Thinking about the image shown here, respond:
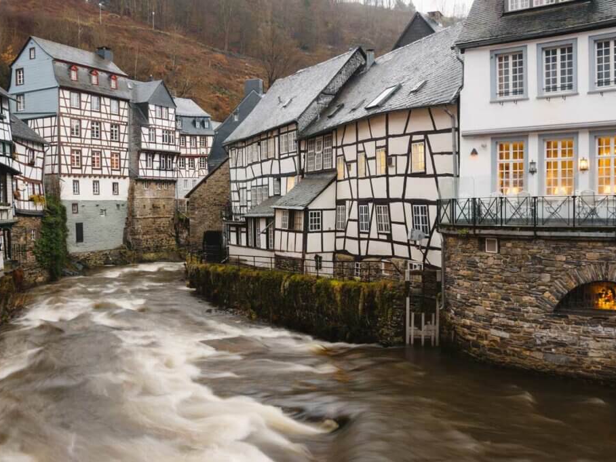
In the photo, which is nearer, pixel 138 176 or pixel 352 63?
pixel 352 63

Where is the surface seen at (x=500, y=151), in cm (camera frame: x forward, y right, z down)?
(1565, 526, -217)

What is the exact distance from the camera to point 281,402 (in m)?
13.0

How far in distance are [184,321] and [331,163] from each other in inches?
339

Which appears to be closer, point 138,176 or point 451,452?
point 451,452

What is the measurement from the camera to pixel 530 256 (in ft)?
44.5

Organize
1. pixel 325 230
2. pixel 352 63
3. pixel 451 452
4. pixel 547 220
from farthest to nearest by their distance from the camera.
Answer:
1. pixel 352 63
2. pixel 325 230
3. pixel 547 220
4. pixel 451 452

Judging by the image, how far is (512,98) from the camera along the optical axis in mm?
15205

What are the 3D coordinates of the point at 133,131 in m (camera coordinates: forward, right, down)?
(42.28, -12.80, -7.26)

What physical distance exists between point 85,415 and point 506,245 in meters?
10.5

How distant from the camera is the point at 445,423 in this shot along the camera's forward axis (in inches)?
448

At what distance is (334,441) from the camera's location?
433 inches

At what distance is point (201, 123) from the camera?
5073cm

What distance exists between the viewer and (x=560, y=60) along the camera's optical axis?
577 inches

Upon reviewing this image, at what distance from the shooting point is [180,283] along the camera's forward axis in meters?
30.7

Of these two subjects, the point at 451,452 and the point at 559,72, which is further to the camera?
the point at 559,72

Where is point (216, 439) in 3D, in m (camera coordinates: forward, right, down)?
(11.26, -1.78, 4.07)

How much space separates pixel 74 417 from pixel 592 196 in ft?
41.3

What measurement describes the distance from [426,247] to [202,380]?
8020mm

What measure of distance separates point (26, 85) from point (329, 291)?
97.4 feet

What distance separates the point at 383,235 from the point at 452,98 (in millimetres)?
5629

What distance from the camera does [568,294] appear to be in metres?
13.4

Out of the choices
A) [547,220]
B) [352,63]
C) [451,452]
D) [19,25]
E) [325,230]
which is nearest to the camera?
[451,452]
